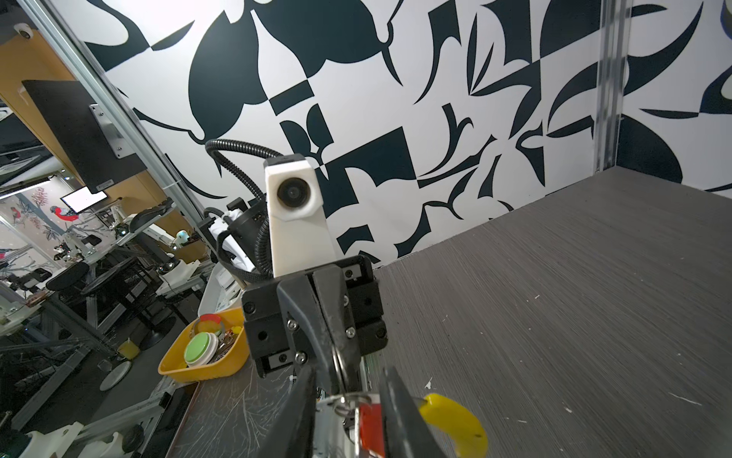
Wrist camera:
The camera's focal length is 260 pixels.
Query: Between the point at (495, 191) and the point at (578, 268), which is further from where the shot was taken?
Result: point at (495, 191)
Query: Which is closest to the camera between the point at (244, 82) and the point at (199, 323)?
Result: point at (244, 82)
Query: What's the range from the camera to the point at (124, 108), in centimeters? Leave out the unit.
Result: 55.1
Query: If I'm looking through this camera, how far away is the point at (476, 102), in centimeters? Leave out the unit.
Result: 60.6
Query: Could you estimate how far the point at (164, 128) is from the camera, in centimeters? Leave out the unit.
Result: 57.6
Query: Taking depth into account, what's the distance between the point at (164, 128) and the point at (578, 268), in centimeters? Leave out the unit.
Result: 88.7
